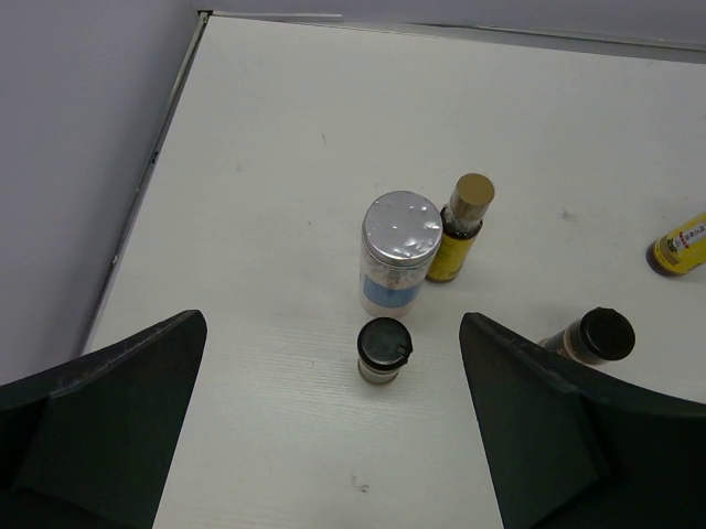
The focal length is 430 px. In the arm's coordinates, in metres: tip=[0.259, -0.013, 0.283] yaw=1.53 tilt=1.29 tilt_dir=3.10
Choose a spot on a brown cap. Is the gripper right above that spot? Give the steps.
Brown cap: at (474, 193)
Spot straight below the gripper: (343, 407)
Gap right in the image ≈ 0.096 m
Gap up in the image ≈ 0.133 m
Image right, in the arm's axes = (cos(yaw), sin(yaw)) = (cos(1.53), sin(1.53)) = (0.041, 0.999)
Image up, in the arm's axes = (-sin(yaw), cos(yaw)) = (-0.999, 0.041)
Move = gap right × image right + gap up × image up = 0.096 × (0.041, 0.999) + 0.133 × (-0.999, 0.041) = (-0.129, 0.101) m
New position = tip + move = (0.259, -0.013) + (-0.129, 0.101) = (0.130, 0.088) m
Distance to move = √((-0.129)² + 0.101²) = 0.164 m
Lined up (within 0.02 m)? 0.164 ≥ 0.02, so no
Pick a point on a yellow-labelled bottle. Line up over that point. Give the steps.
Yellow-labelled bottle: at (677, 252)
Spot straight below the gripper: (343, 407)
Gap right in the image ≈ 0.324 m
Gap up in the image ≈ 0.139 m
Image right, in the arm's axes = (cos(yaw), sin(yaw)) = (cos(1.53), sin(1.53)) = (0.041, 0.999)
Image up, in the arm's axes = (-sin(yaw), cos(yaw)) = (-0.999, 0.041)
Move = gap right × image right + gap up × image up = 0.324 × (0.041, 0.999) + 0.139 × (-0.999, 0.041) = (-0.126, 0.329) m
New position = tip + move = (0.259, -0.013) + (-0.126, 0.329) = (0.133, 0.316) m
Distance to move = √((-0.126)² + 0.329²) = 0.352 m
Lined up before the move (within 0.02 m)? 0.352 ≥ 0.02, so no
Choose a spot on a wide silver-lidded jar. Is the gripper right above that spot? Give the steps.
Wide silver-lidded jar: at (403, 230)
Spot straight below the gripper: (343, 407)
Gap right in the image ≈ 0.043 m
Gap up in the image ≈ 0.103 m
Image right, in the arm's axes = (cos(yaw), sin(yaw)) = (cos(1.53), sin(1.53)) = (0.041, 0.999)
Image up, in the arm's axes = (-sin(yaw), cos(yaw)) = (-0.999, 0.041)
Move = gap right × image right + gap up × image up = 0.043 × (0.041, 0.999) + 0.103 × (-0.999, 0.041) = (-0.101, 0.047) m
New position = tip + move = (0.259, -0.013) + (-0.101, 0.047) = (0.158, 0.034) m
Distance to move = √((-0.101)² + 0.047²) = 0.111 m
Lined up (within 0.02 m)? 0.111 ≥ 0.02, so no
